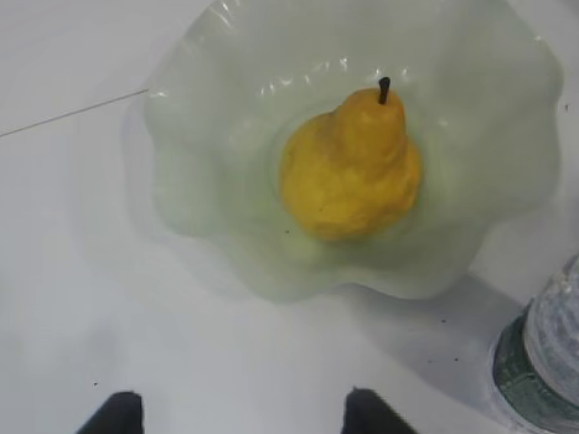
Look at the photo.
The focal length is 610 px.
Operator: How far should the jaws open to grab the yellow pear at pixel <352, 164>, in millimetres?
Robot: Roughly 71 mm.
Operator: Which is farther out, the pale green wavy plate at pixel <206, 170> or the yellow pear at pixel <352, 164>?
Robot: The pale green wavy plate.
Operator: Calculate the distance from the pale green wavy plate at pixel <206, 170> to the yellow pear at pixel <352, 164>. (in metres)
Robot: Roughly 0.099 m.
